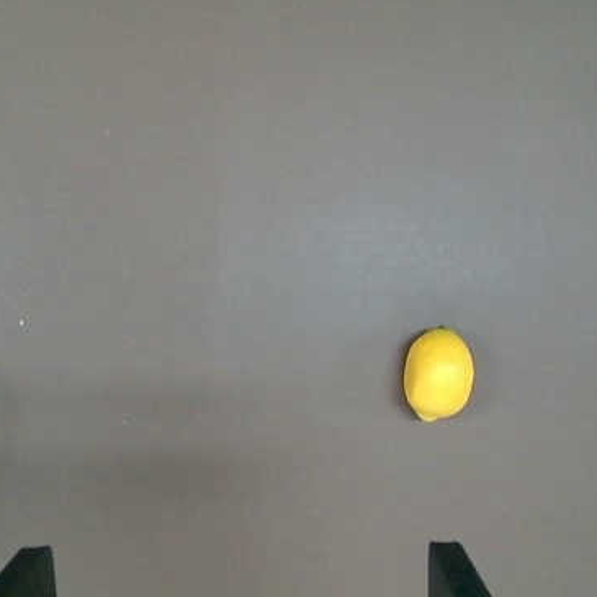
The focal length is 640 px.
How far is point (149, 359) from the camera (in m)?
0.647
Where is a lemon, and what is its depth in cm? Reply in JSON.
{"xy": [437, 372], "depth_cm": 58.9}
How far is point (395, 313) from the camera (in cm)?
64.4
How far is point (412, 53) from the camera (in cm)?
63.6
